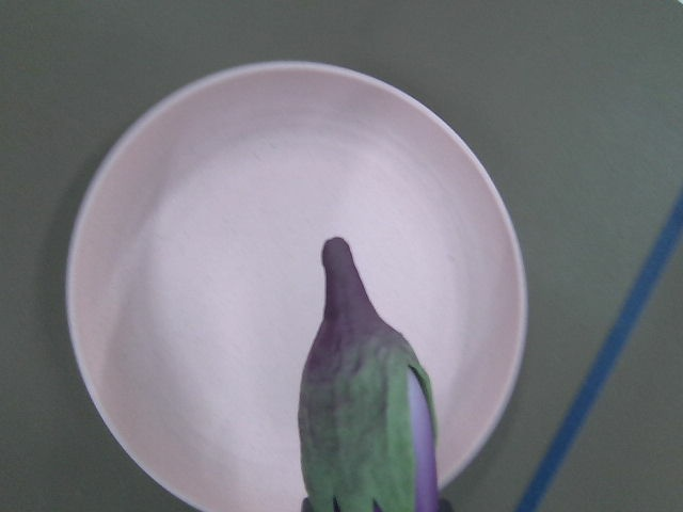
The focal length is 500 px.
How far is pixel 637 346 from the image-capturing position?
0.827ft

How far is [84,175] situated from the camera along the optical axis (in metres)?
0.234

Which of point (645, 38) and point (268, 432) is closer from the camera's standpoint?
point (268, 432)

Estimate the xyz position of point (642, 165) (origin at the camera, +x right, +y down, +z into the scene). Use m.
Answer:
(0.154, -0.047, 0.252)

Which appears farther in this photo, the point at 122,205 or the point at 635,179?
the point at 635,179

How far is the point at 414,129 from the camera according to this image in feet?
0.739

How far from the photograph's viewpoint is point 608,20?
251 mm

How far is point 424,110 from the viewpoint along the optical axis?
220mm

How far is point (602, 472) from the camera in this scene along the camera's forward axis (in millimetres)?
251

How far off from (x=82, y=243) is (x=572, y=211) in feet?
0.758

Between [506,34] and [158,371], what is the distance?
234mm

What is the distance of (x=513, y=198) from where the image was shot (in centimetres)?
24.7

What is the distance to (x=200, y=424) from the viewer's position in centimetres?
22.7

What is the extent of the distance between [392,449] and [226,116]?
17.5 centimetres

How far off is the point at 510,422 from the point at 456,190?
0.120 m

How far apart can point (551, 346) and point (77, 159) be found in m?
0.248

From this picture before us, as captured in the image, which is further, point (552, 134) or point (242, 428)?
point (552, 134)

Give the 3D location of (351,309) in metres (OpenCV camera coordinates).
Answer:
(0.002, 0.012, 0.115)

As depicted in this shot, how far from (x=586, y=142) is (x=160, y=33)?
21.6 cm

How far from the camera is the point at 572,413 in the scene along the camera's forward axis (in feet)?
0.821

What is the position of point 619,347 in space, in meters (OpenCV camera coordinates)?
(0.141, 0.045, 0.252)
